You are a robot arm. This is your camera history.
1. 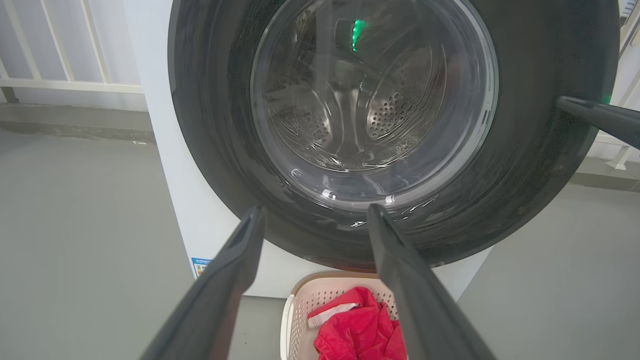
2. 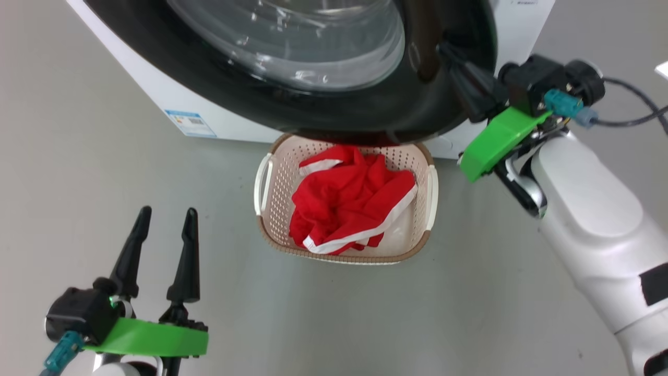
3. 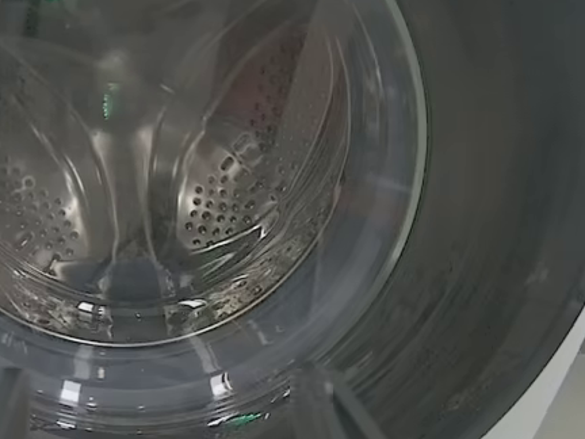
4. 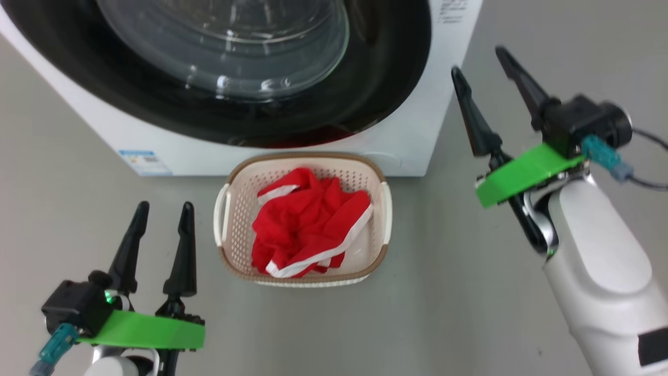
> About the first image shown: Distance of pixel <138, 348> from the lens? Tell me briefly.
Maybe 444 millimeters.
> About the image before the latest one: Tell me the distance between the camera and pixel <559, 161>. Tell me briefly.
Around 363 millimeters.
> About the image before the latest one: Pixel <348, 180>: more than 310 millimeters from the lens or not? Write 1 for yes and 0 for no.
1
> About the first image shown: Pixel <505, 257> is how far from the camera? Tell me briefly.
About 838 millimeters.
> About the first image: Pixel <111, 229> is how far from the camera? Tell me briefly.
Estimated at 656 millimeters.
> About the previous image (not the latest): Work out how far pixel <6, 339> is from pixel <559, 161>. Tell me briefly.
I'd say 320 millimeters.
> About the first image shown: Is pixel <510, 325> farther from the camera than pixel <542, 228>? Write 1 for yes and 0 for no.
0
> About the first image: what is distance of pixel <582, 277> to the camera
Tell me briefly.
812 millimeters, roughly.
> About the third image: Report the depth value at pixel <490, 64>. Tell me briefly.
353 millimeters from the camera.
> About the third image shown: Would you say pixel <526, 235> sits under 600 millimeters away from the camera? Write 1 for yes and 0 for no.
1
